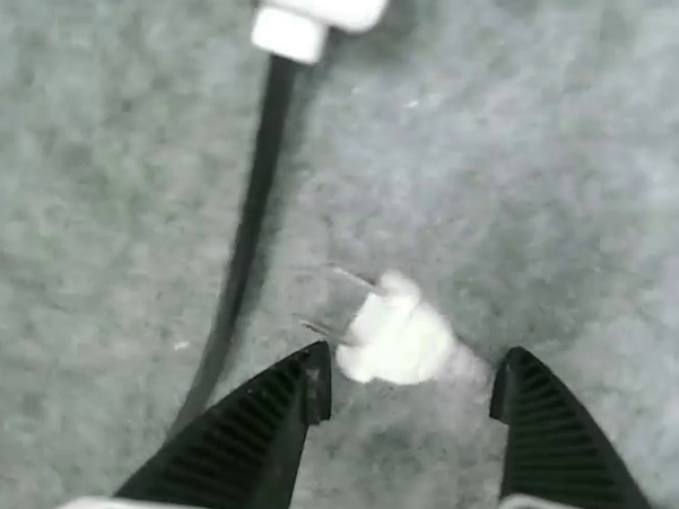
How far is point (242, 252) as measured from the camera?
11.9 cm

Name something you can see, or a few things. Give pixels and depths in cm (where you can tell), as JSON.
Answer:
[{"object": "outlet socket", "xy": [319, 5]}, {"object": "white two-prong plug", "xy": [395, 339], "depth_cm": 13.1}]

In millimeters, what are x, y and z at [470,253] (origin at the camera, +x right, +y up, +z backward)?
(31, 0, -123)

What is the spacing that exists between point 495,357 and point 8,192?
12.2 centimetres

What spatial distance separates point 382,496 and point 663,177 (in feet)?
0.39

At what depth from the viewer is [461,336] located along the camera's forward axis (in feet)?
0.44

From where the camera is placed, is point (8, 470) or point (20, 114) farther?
point (8, 470)

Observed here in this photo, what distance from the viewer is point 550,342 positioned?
13.6 centimetres

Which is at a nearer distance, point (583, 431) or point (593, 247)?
point (583, 431)

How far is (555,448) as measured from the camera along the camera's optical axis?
0.09 metres

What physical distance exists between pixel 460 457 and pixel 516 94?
0.348ft

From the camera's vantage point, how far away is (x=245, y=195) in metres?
0.11

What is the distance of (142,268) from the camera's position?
0.12 meters

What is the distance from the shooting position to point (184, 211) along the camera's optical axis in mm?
114

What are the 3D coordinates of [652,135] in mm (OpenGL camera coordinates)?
(67, 26, -111)

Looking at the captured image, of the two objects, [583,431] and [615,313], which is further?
[615,313]

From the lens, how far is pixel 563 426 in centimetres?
9.3
